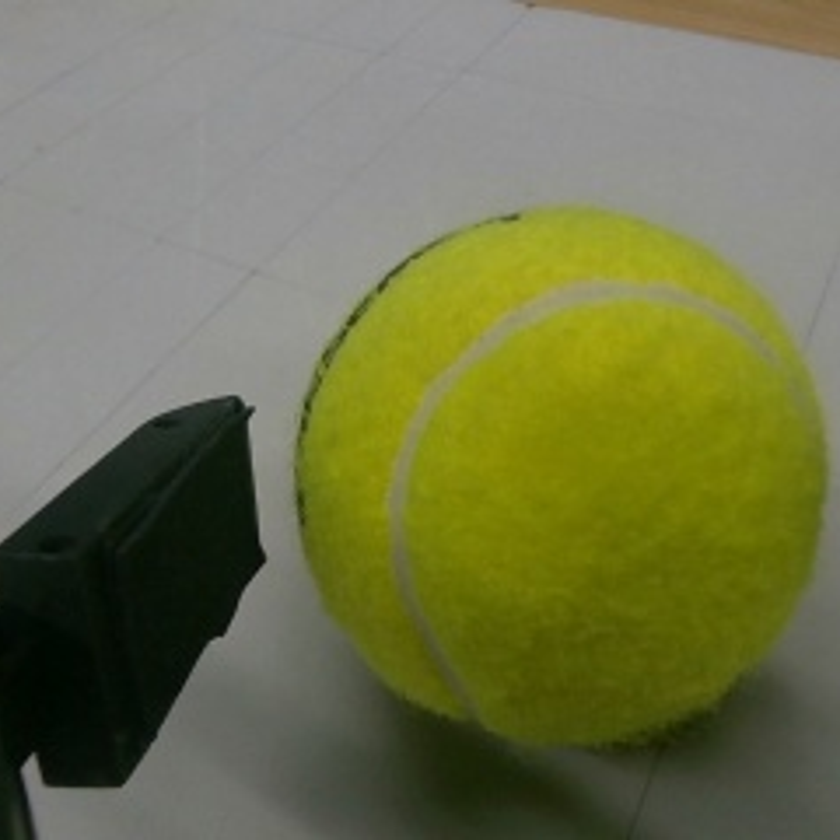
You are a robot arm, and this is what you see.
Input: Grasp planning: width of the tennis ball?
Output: Best guess: 0.056m.
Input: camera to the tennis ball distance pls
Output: Roughly 0.069m.
